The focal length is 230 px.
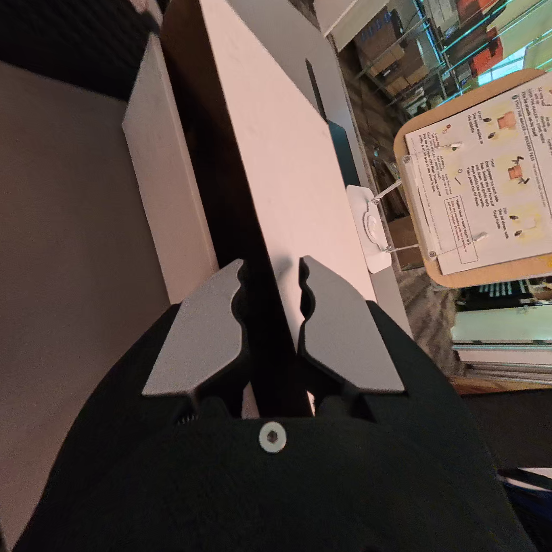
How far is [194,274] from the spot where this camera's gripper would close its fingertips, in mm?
72

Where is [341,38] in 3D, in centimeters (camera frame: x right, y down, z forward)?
(78.9, -285.2, 278.3)

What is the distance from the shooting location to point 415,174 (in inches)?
17.72

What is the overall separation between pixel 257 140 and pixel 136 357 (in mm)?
144

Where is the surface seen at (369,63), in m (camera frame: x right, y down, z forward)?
(1.211, -2.764, 3.015)

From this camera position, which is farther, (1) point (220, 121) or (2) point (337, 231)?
(2) point (337, 231)

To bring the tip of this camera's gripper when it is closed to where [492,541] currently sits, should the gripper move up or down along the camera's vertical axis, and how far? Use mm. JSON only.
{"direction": "down", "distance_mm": 51}

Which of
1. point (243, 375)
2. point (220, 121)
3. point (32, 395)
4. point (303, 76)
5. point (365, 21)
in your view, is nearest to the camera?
point (243, 375)

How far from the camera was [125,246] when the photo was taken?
21.9cm

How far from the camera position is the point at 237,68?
15.4 cm

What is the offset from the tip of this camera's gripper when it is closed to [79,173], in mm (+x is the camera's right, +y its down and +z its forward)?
(-173, -83, 60)

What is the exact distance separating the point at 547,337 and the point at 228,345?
15.358 ft

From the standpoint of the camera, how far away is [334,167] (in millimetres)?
282

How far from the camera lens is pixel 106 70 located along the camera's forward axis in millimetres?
218

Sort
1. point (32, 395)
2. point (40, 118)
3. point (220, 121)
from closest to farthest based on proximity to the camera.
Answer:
point (220, 121) → point (32, 395) → point (40, 118)

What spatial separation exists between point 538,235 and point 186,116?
22.07 inches

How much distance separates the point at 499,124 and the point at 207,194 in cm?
53.6

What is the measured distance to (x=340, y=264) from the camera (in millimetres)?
223

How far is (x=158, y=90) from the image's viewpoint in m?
0.166

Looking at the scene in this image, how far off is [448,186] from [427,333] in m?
3.120

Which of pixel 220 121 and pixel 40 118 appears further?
pixel 40 118

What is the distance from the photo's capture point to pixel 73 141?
0.206 m

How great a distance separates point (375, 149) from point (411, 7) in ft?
5.173

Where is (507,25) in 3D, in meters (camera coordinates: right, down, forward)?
(3.584, -3.868, 3.579)

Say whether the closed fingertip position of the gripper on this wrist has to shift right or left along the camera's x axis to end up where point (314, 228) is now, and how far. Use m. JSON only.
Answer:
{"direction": "right", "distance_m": 0.032}

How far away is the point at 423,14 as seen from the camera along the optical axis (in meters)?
2.806

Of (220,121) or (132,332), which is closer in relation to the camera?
(220,121)
